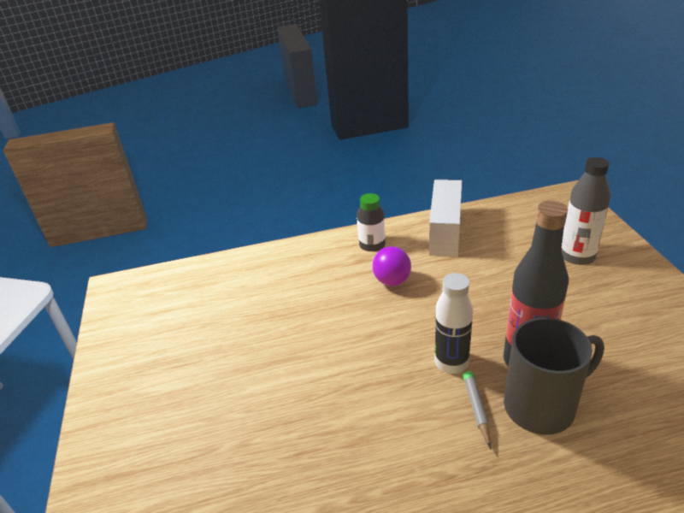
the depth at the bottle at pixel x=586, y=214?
The camera sees the bottle at pixel x=586, y=214 at a depth of 82.7 cm.
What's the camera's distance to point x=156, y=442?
Seen from the camera, point x=156, y=442 lies at a depth of 69.0 cm.
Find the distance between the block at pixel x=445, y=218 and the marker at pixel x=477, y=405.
Straight-line distance, the block at pixel x=445, y=218 to the marker at pixel x=477, y=405: 31.8 cm.
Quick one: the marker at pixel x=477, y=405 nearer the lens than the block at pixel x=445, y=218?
Yep
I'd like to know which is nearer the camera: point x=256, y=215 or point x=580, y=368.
Of point x=256, y=215 and point x=580, y=368, the one in front from the camera's view is point x=580, y=368.
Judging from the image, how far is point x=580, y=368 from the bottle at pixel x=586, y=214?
Measured in 3D, the distance from point x=580, y=368 to the bottle at pixel x=586, y=214 is 30.9 cm.
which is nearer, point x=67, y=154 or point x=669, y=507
Comparing point x=67, y=154 and point x=669, y=507, the smaller distance from the camera belongs to point x=669, y=507.
